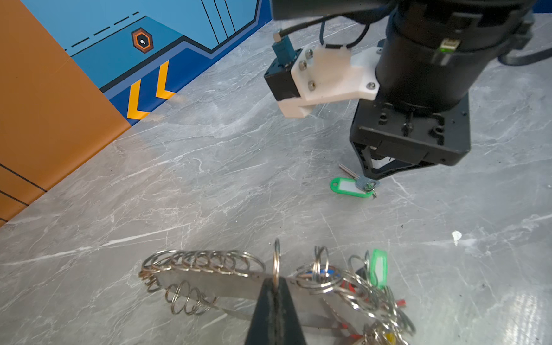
| distance camera to the spot at pixel x=317, y=343 (millimetres) | 178 |
| depth of the spot at pixel x=262, y=66 (millimetres) | 495 |
| camera-to-spot at pixel x=369, y=239 distance (millimetres) | 215 |
| the spot at pixel x=184, y=310 depth estimate (millimetres) | 216 |
| the spot at pixel x=58, y=285/the spot at pixel x=428, y=198 closer to camera | spot at pixel x=428, y=198 |
| the spot at pixel x=246, y=57 depth from viewpoint (millimetres) | 548 |
